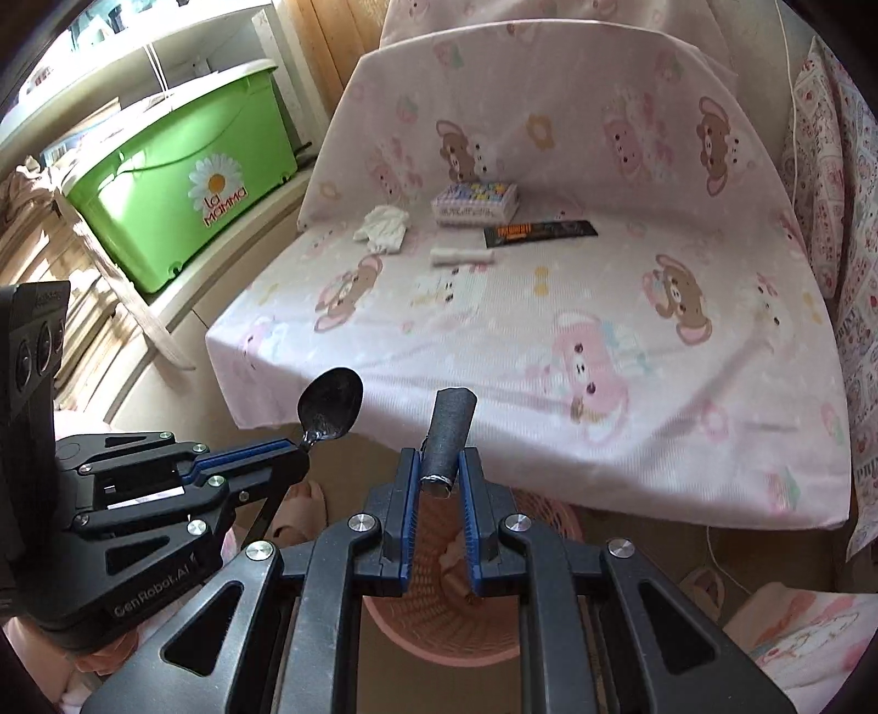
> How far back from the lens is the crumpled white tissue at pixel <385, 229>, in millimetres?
Looks like 313 millimetres.
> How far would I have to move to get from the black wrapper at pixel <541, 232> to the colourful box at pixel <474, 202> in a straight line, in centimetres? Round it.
~7 centimetres
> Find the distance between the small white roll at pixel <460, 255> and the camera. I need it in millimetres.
That's 261 millimetres.
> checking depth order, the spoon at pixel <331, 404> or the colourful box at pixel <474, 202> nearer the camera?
I'd say the spoon.
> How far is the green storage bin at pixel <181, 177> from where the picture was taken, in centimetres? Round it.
Roughly 34 centimetres.
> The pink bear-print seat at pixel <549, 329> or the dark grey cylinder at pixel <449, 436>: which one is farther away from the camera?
That would be the pink bear-print seat.
